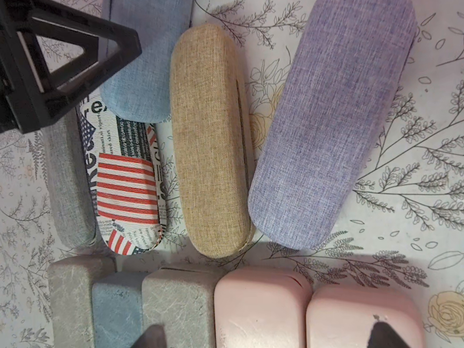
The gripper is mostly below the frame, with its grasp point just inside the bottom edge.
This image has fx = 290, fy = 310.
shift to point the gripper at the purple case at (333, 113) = 0.039 metres to the right and 0.040 metres up.
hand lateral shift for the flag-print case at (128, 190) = 0.121 metres to the left.
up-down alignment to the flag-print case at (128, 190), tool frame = 0.035 metres down.
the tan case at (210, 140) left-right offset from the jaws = 0.042 metres to the left.
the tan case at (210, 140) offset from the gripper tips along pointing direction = 0.139 metres.
